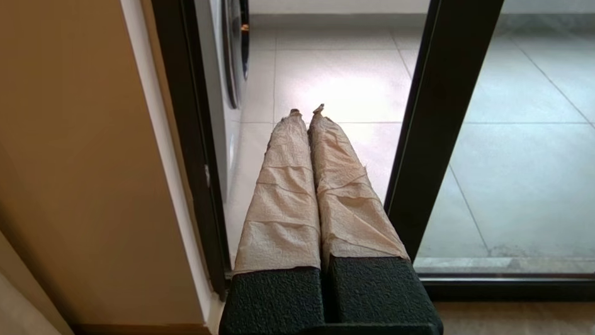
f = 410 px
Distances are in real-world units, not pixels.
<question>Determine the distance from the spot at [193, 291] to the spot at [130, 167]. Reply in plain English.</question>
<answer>The actual distance between the spot at [193, 291] and the spot at [130, 167] is close to 32 centimetres.</answer>
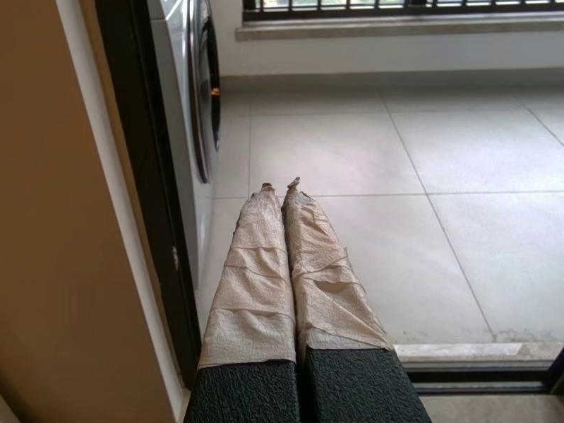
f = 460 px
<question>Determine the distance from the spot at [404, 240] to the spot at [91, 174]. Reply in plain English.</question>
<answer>The actual distance between the spot at [404, 240] and the spot at [91, 174] is close to 109 centimetres.</answer>
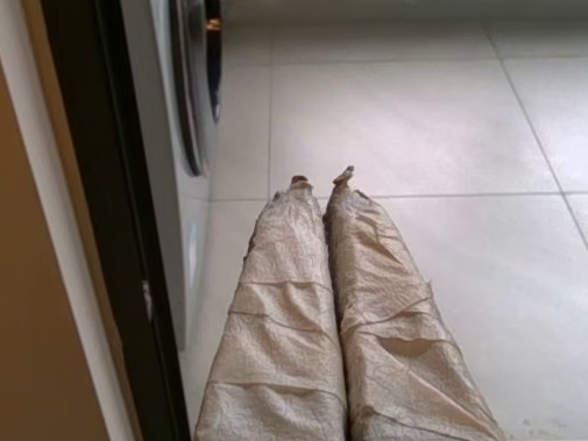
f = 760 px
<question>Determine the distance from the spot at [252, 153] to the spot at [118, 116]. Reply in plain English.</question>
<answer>The actual distance between the spot at [252, 153] and the spot at [118, 116] is close to 114 centimetres.</answer>
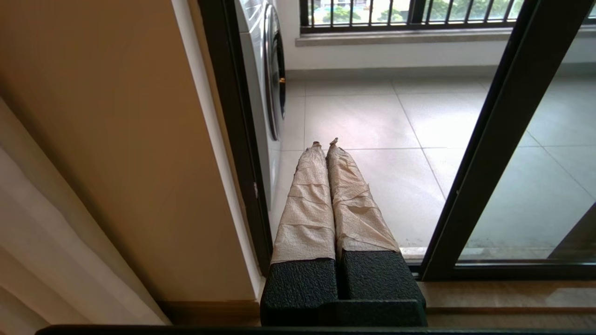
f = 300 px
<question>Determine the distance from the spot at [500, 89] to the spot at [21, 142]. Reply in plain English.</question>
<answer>The actual distance between the spot at [500, 89] and the spot at [21, 142] is close to 80 centimetres.</answer>
